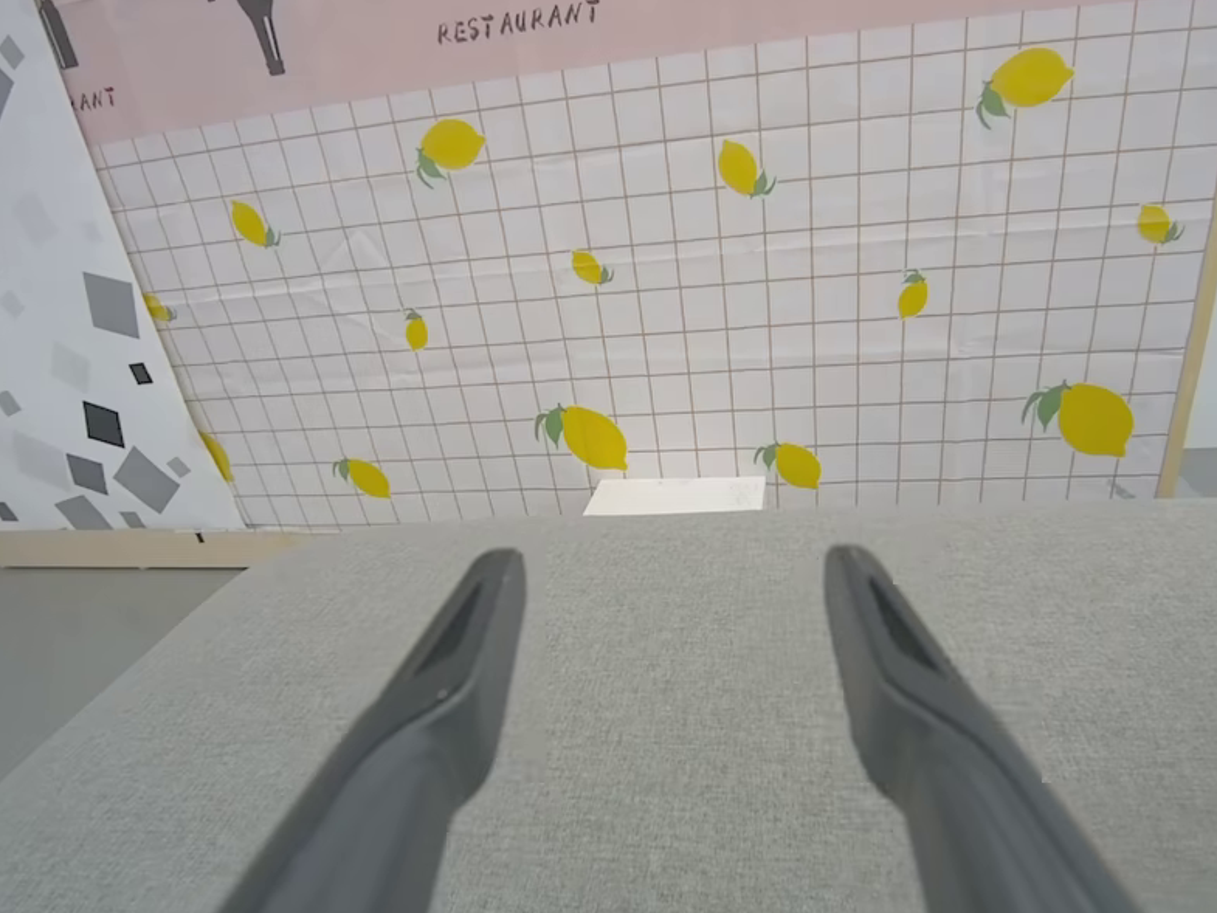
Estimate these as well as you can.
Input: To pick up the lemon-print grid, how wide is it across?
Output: About 46.8 centimetres.
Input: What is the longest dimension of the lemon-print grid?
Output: About 125.8 centimetres.
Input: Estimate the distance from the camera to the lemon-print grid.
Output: About 90.7 centimetres.
